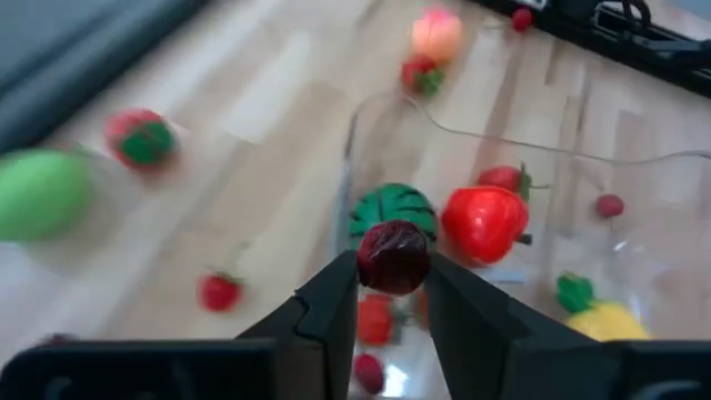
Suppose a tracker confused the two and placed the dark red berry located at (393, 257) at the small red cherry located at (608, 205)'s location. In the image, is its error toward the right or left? right
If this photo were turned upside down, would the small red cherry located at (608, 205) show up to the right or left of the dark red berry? left
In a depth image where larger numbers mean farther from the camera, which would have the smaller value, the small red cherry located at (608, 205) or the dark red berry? the dark red berry
